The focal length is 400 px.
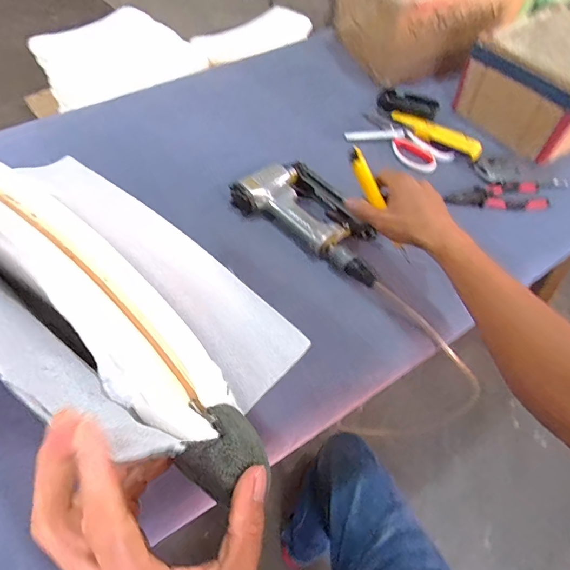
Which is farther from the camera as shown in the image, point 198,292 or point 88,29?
point 88,29

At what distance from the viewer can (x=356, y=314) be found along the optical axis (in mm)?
511

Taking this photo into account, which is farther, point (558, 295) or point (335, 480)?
point (558, 295)

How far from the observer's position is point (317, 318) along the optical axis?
0.50 meters

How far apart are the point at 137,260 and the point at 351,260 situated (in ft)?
0.92

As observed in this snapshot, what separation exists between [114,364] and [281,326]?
138mm

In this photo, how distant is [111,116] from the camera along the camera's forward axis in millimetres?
733

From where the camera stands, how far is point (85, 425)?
7.38 inches

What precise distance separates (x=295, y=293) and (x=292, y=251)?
0.232 feet

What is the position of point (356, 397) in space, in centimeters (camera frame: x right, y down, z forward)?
(8.3, 13.2, 46.6)

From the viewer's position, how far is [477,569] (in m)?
0.99

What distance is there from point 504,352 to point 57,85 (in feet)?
5.88

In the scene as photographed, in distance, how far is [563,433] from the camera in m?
0.36

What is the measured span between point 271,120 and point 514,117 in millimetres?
422

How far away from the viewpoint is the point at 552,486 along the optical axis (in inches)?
40.01

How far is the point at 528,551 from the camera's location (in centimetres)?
99.6

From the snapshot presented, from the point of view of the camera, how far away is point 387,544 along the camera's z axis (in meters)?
0.56

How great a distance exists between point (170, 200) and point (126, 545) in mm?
538

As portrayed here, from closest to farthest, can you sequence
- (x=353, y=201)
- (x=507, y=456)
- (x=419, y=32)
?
(x=353, y=201)
(x=419, y=32)
(x=507, y=456)

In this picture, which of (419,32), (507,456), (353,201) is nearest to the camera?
(353,201)

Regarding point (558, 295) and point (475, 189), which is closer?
point (475, 189)

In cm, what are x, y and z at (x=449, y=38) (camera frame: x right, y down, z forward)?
(29.6, -44.5, 71.6)

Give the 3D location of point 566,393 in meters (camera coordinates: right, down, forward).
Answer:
(0.252, 0.098, 0.356)
